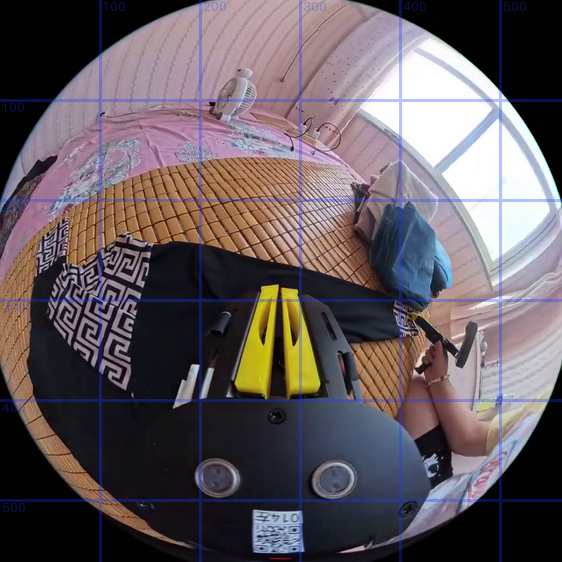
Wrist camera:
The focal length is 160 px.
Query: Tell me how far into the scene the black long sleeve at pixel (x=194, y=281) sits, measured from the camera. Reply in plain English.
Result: That's 21.9 centimeters.
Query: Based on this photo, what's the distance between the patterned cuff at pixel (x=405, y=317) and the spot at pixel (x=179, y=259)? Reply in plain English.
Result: roughly 55.9 centimeters
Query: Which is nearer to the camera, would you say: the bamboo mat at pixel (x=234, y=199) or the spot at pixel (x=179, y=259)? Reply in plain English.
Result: The spot at pixel (x=179, y=259) is nearer.
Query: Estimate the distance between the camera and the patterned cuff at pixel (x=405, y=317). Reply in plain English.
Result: It's roughly 39.9 centimeters from the lens.
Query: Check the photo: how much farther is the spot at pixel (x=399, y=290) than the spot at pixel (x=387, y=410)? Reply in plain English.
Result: About 10.2 centimeters.
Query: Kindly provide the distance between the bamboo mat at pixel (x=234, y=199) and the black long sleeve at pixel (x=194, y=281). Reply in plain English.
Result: I'd say 21.0 centimeters.
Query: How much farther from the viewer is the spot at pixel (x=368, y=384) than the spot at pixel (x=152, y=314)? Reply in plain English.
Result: Roughly 9.0 centimeters.
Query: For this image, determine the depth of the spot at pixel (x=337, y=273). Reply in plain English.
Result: Maybe 35.9 centimeters.
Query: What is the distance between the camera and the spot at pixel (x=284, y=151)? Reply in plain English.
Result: The camera is 55.0 centimeters from the spot at pixel (x=284, y=151).
